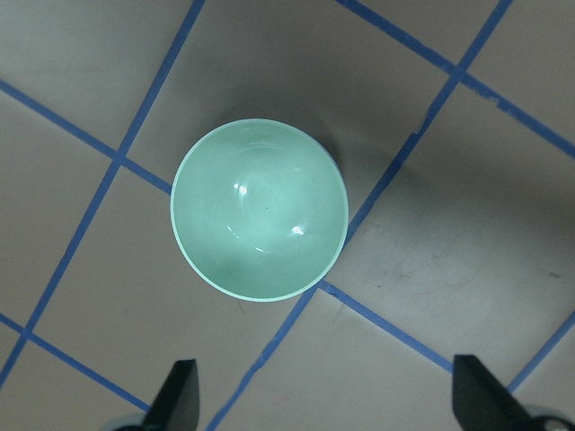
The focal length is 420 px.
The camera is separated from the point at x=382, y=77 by 39.0 centimetres.
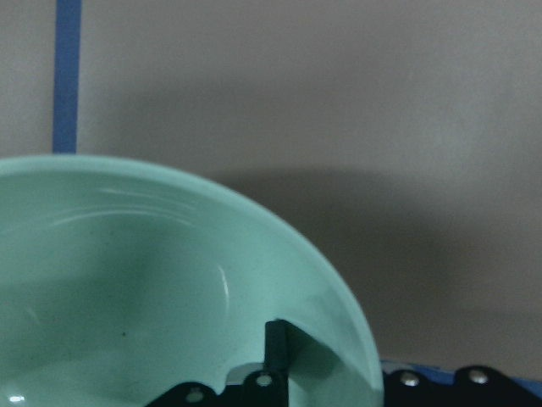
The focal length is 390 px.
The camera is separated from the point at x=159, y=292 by 17.9 centimetres.
